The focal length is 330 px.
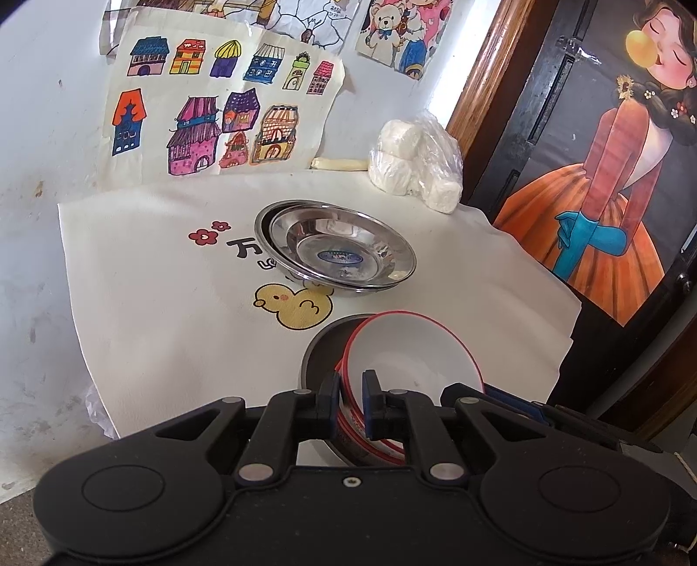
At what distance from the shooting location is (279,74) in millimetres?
382

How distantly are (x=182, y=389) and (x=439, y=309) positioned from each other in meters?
0.276

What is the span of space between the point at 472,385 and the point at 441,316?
17.8cm

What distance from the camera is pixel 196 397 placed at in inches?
7.33

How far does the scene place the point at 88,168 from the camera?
0.265 meters

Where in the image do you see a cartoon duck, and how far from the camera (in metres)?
(302, 308), 0.286 metres

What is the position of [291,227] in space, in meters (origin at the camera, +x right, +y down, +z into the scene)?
(-0.065, -0.079, 0.345)

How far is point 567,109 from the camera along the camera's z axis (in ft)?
2.180

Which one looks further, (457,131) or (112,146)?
(457,131)

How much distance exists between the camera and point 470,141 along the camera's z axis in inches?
26.98

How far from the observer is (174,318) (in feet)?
0.740

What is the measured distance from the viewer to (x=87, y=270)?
221 mm

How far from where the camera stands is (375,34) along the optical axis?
43.5 cm

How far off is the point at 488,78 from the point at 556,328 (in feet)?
1.917

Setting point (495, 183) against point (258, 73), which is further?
point (495, 183)

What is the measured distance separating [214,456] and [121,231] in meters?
0.308

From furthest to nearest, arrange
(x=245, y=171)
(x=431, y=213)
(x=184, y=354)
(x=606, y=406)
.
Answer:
1. (x=606, y=406)
2. (x=431, y=213)
3. (x=245, y=171)
4. (x=184, y=354)

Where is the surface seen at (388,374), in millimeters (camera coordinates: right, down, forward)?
(21, 42, 182)
